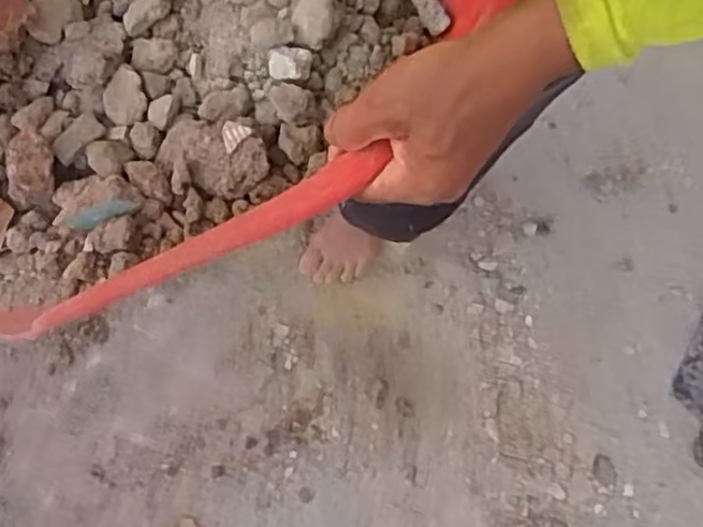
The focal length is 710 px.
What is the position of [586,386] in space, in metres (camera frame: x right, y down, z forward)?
(0.322, 0.166, 1.103)

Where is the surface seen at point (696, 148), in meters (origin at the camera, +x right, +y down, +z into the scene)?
(0.538, -0.191, 1.208)

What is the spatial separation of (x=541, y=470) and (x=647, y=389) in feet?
0.62

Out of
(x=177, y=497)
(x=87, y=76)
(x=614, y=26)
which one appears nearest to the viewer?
(x=614, y=26)

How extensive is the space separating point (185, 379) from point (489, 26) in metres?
0.83

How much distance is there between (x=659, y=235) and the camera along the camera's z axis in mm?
1168

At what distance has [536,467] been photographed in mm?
1076

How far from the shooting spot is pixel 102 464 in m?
1.00

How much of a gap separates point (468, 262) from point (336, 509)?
0.41 metres

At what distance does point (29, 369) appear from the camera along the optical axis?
1002mm

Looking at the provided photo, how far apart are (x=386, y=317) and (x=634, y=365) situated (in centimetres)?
35.0

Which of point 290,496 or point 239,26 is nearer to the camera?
point 239,26

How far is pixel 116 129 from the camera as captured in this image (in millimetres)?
428

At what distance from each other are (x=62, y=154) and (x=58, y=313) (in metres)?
0.12

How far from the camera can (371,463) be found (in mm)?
1067

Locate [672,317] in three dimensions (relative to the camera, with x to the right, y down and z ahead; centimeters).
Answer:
(45.3, 6.8, 112.9)

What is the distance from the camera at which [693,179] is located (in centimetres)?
119.2

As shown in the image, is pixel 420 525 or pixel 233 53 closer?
pixel 233 53

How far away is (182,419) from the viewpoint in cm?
103.8

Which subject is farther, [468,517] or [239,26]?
[468,517]

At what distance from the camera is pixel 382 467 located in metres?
1.07

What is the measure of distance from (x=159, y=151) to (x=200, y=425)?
683 millimetres

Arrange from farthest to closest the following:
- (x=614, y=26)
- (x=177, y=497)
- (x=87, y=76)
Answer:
1. (x=177, y=497)
2. (x=87, y=76)
3. (x=614, y=26)
